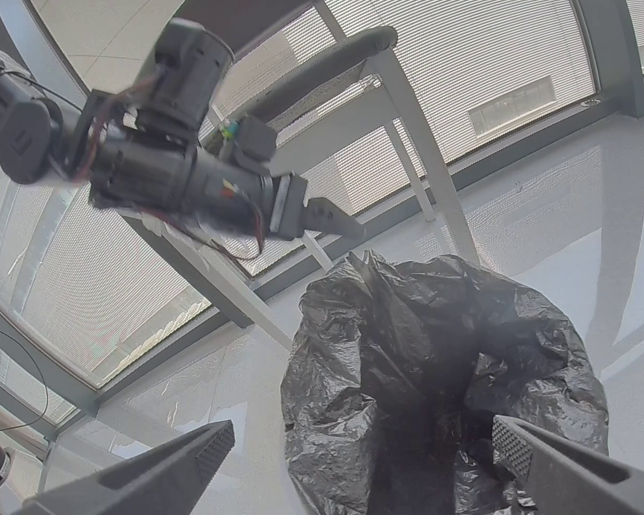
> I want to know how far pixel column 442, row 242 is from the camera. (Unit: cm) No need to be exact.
That's 62 cm.
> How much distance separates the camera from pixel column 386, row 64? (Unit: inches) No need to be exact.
About 10 in from the camera.
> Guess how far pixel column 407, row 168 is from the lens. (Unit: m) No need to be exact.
0.65 m or so.
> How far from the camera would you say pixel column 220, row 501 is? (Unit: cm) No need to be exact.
Its depth is about 42 cm.
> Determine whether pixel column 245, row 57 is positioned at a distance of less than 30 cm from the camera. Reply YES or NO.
NO.
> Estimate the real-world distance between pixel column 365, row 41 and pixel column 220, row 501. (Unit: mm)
Straight line: 777 mm.
